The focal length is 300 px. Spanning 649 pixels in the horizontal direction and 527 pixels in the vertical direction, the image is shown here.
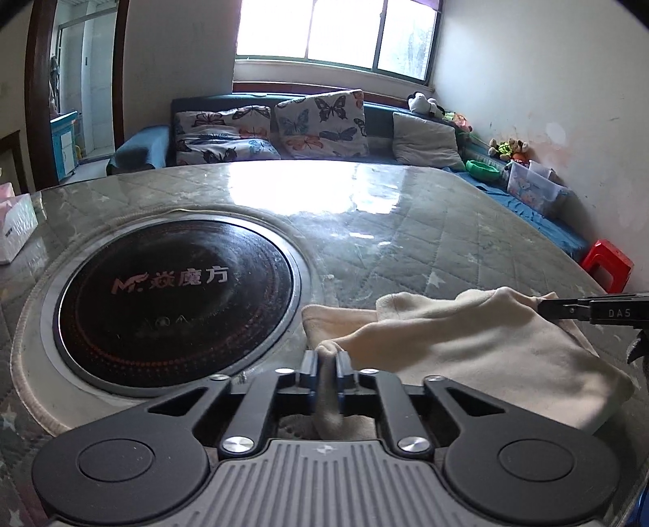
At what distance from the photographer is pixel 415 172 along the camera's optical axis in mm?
615

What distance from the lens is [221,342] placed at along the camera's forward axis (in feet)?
0.67

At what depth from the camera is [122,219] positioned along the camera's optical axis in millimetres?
322

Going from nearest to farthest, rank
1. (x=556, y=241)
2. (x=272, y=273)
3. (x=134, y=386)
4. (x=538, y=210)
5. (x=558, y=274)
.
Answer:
(x=134, y=386) < (x=272, y=273) < (x=558, y=274) < (x=556, y=241) < (x=538, y=210)

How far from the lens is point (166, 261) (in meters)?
0.27

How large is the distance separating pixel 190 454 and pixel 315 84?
290.3 centimetres

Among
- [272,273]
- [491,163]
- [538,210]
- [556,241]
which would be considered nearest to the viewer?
[272,273]

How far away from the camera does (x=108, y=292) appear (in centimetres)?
22.3

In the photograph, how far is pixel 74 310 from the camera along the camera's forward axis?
19.8cm

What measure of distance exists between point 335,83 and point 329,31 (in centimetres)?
58.2

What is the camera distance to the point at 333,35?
2132 mm

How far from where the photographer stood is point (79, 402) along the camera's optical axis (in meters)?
0.14

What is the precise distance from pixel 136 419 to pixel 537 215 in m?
2.12

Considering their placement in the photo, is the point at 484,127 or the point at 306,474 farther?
the point at 484,127

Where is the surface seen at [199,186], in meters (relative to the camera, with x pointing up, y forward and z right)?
(0.151, 0.418, -0.196)

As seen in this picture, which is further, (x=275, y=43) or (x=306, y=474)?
(x=275, y=43)

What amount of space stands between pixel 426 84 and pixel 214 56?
2282mm

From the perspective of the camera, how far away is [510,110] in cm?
184.3

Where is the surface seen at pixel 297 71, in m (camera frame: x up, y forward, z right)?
(1.891, 2.185, -0.260)

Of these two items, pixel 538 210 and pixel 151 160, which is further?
pixel 538 210

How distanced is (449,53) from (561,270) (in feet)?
10.36

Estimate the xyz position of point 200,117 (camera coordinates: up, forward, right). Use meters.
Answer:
(1.021, 1.518, -0.768)

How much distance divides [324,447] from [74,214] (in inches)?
18.83
